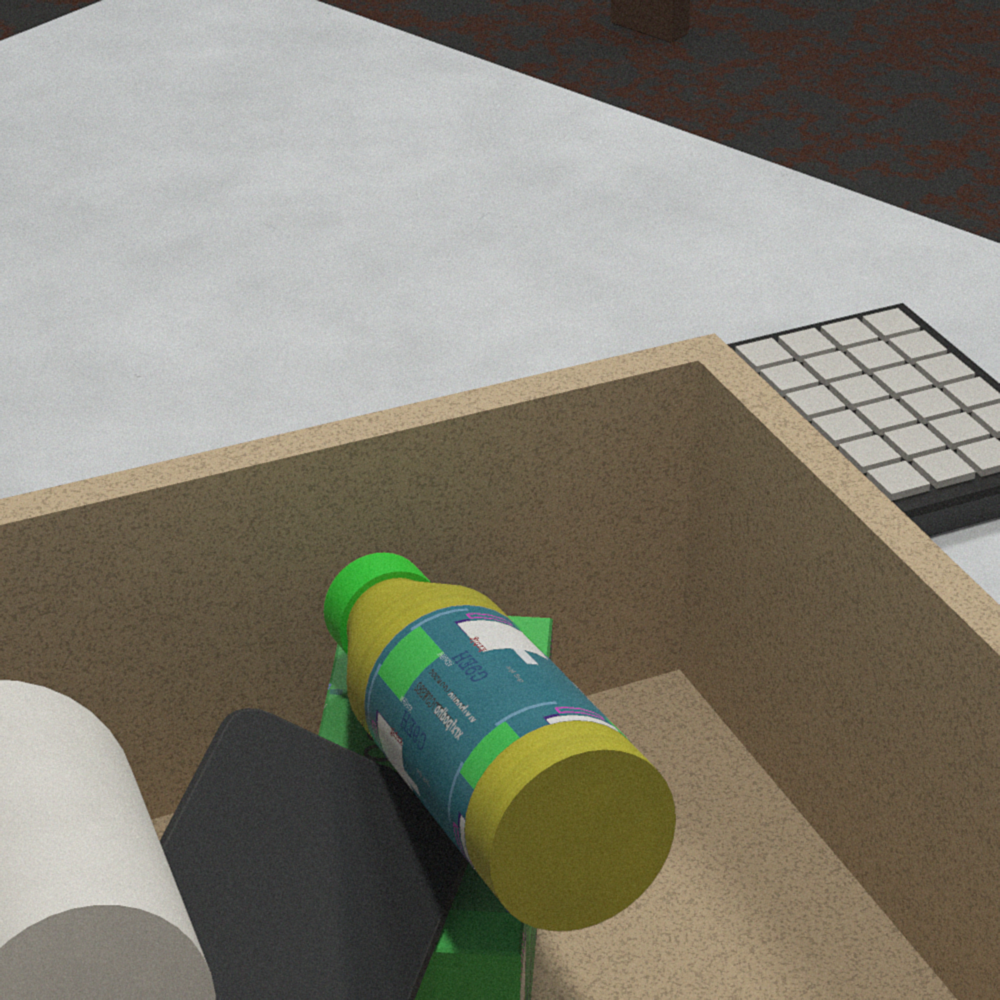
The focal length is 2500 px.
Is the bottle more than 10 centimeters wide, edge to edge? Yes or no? No.
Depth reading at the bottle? About 57.3 centimeters.
